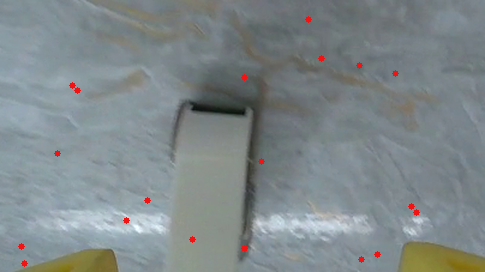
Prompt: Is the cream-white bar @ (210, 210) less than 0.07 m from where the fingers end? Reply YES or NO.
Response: YES.

